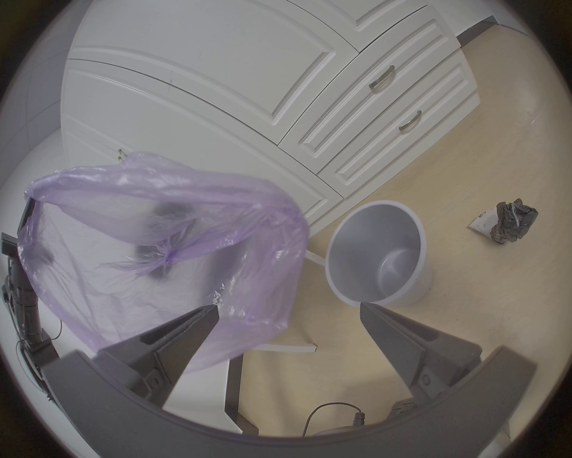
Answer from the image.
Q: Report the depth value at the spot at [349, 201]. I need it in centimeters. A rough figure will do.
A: 67
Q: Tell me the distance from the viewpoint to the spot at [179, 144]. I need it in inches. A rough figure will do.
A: 19
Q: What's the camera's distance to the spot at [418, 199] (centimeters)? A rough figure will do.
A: 44
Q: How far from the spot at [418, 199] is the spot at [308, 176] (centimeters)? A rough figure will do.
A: 42
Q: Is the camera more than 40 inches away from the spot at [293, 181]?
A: No.
